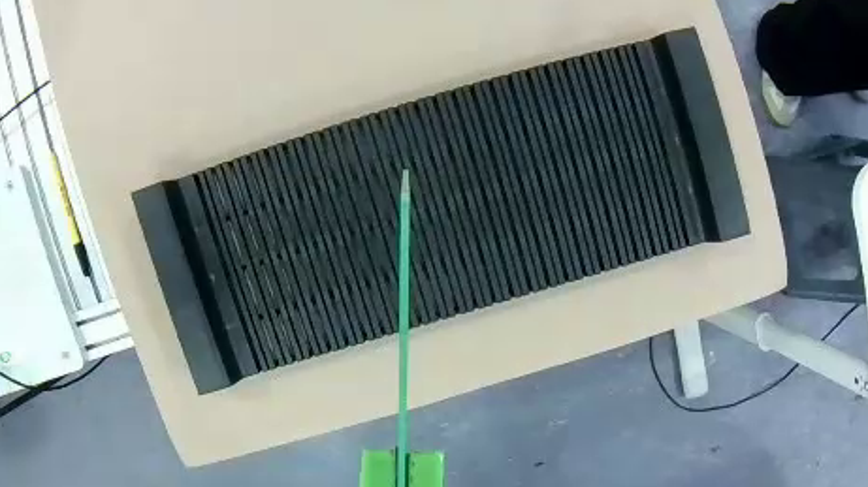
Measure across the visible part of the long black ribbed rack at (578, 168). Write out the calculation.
Real size ≈ 17.6 cm
Edges: (411, 102), (472, 309)
Apparent size = √((472 - 411)² + (309 - 102)²) = 216 px
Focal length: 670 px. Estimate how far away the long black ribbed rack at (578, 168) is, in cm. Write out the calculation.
Depth = focal length × real size / apparent size = 670 × 17.6 / 216 = 54.6 cm
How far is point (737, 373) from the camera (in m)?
1.498
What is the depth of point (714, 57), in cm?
52.1
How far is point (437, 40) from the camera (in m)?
0.533
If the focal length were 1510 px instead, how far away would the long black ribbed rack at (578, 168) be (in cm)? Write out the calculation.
Depth = focal length × real size / apparent size = 1510 × 17.6 / 216 = 123.0 cm
